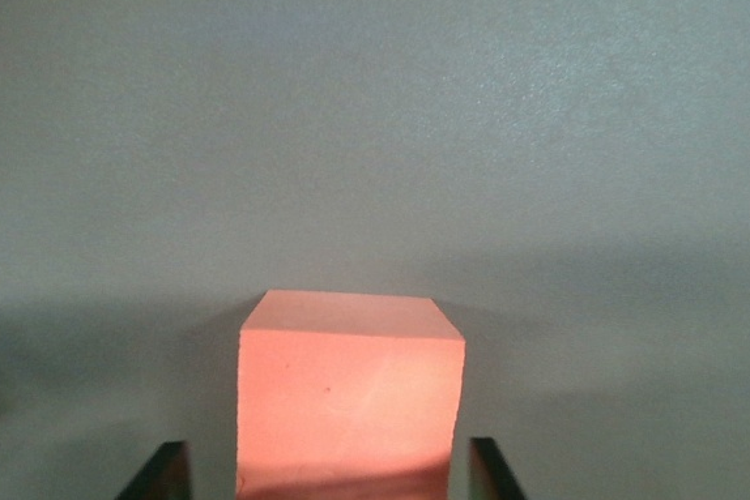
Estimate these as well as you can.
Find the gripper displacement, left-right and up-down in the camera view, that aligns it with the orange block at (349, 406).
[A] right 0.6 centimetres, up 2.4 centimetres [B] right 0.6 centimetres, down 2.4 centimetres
A
